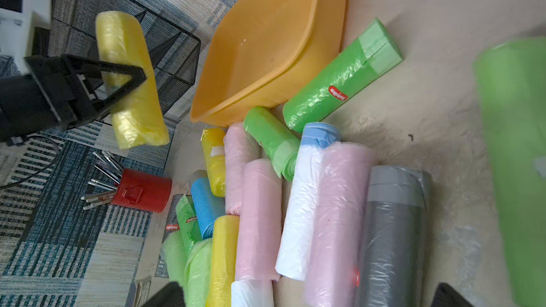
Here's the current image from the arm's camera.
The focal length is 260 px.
The overall length of the green roll at (x=371, y=55) works out to six inches.
The camera is separated from the green roll at (x=371, y=55) by ten inches.
